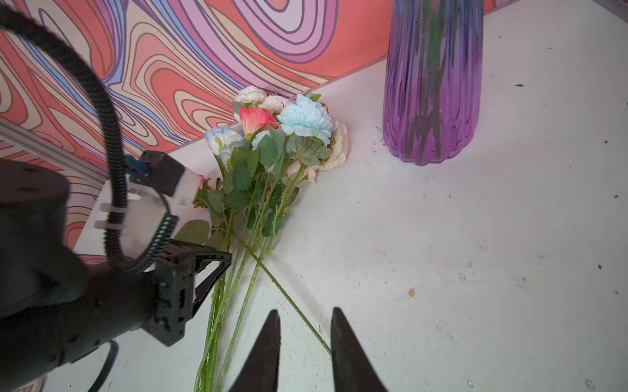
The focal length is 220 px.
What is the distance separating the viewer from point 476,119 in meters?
0.246

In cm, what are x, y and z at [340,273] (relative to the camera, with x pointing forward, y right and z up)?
(27.4, 4.9, -9.1)

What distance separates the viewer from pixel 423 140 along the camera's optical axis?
26.1cm

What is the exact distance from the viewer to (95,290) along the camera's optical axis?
152 mm

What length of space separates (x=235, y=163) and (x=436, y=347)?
0.334 metres

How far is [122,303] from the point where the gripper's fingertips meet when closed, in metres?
0.151

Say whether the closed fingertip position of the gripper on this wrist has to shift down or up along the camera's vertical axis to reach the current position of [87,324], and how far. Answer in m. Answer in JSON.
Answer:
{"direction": "down", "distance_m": 0.029}

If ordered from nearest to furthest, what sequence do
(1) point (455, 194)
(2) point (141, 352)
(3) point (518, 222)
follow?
(3) point (518, 222) → (1) point (455, 194) → (2) point (141, 352)

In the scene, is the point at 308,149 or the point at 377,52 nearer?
the point at 308,149

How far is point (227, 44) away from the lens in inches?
16.95

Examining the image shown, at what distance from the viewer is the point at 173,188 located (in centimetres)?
19.4

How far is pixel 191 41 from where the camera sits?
16.77 inches

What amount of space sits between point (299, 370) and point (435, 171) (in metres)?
0.277

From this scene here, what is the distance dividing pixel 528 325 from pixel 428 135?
0.188 meters

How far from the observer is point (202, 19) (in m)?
0.398

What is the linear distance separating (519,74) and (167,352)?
0.614 metres

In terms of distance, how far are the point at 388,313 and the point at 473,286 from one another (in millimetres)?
86

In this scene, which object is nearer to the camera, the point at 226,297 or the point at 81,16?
the point at 226,297

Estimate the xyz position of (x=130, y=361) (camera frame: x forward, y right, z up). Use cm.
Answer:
(34.7, -27.0, -24.7)

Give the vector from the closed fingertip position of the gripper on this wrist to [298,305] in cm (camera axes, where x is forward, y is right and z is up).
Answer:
(18.4, -0.2, -8.0)

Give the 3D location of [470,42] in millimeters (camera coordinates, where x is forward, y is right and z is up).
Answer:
(179, 139, 117)

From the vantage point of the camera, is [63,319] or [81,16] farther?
[81,16]

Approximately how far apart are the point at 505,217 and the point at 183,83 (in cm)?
60.1

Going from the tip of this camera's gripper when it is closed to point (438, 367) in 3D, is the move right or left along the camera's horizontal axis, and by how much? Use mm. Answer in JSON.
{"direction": "right", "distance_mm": 128}

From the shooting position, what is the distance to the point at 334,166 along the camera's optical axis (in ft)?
1.128

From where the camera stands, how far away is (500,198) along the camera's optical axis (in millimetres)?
239

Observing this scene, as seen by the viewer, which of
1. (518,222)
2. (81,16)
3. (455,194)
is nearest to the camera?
(518,222)
